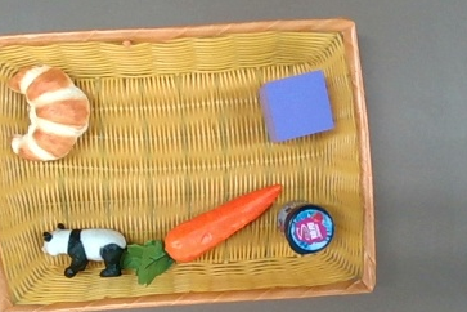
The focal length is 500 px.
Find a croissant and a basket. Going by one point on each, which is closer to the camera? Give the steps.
Croissant: pixel (58, 103), depth ≈ 50.4 cm
Basket: pixel (175, 142), depth ≈ 56.1 cm
Depths: 50.4 < 56.1
Answer: croissant
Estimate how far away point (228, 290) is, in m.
0.525
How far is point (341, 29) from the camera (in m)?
0.503
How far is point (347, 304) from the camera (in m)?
0.586
